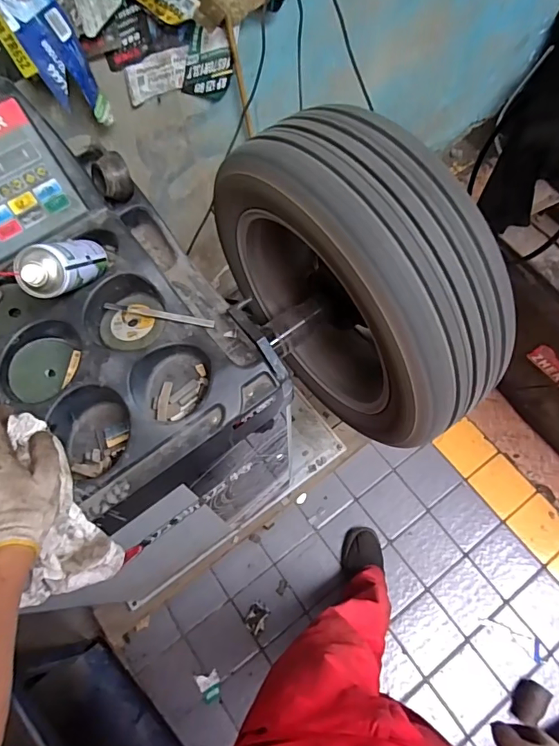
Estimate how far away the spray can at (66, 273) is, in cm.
64.1
